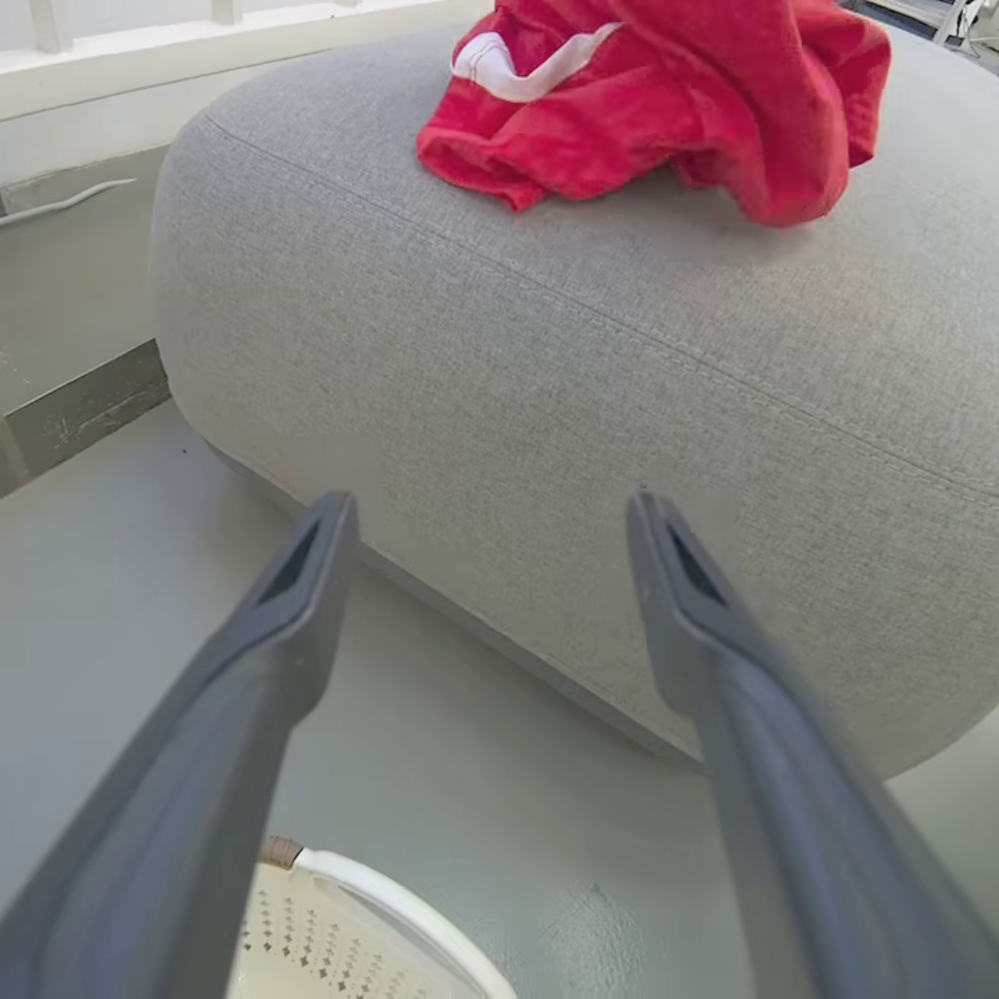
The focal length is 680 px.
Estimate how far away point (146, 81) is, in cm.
62.0
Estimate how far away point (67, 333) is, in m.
0.59
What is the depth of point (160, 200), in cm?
40.6
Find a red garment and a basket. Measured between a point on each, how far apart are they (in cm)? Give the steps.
Red garment: pixel (730, 85), depth ≈ 28.7 cm
Basket: pixel (342, 934), depth ≈ 30.9 cm
Difference across the image ≈ 42.0 cm
Depth difference = 30.9 - 28.7 = 2.2 cm
Distance = sqrt(difference across the image^2 + depth difference^2) = sqrt(42.0^2 + 2.2^2) = 42.1 cm
